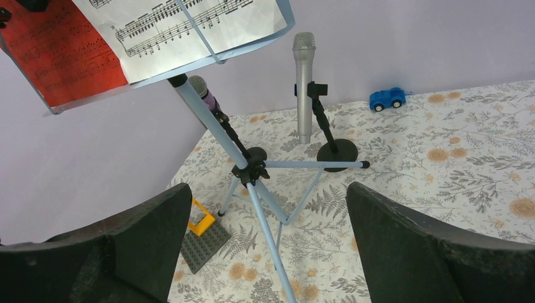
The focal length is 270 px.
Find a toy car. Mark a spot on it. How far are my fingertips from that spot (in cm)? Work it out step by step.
Where the fingertips would meet: pixel (268, 188), depth ≈ 14.9 cm
Toy car: pixel (387, 98), depth ≈ 76.7 cm
Forward = object depth − fingertip depth = 76.7 − 14.9 = 61.8 cm
Right of the fingertips ≈ 33.1 cm
Down from the fingertips ≈ -17.8 cm
Distance = √(forward² + right² + down²) = √(61.8² + 33.1² + (-17.8)²) = 72.3 cm
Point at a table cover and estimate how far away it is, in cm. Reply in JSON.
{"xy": [455, 165], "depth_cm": 57.5}
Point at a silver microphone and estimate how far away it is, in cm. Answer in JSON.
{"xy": [303, 95], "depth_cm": 58.5}
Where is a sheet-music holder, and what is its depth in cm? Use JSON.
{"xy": [215, 125], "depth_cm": 42.5}
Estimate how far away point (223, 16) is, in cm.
23.1
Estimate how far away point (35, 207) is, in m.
0.728
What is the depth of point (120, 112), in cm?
92.5
